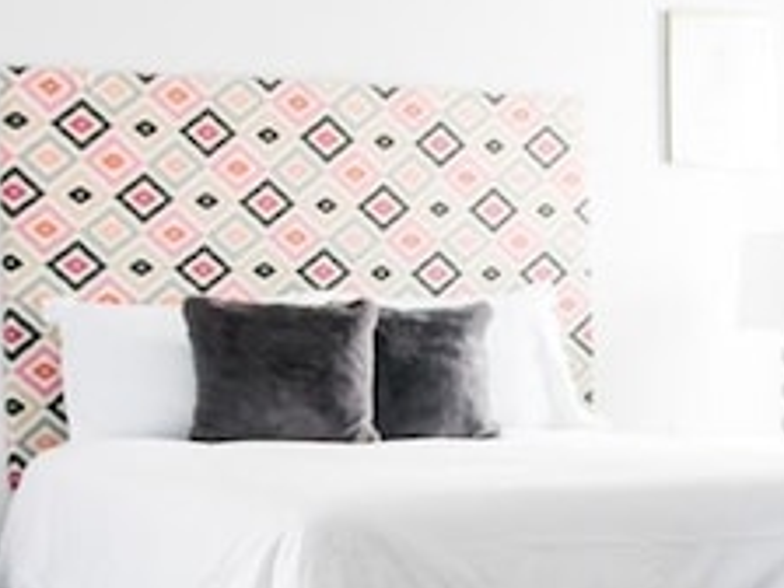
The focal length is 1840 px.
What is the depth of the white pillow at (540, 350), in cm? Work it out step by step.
Opposite edges: (506, 291), (547, 430)
True size ~ 38.1 cm
Size in pixels = sqrt((547 - 506)**2 + (430 - 291)**2) = 145 px
Depth = focal length * true size / size in pixels = 1840 * 38.1 / 145 = 483.5 cm
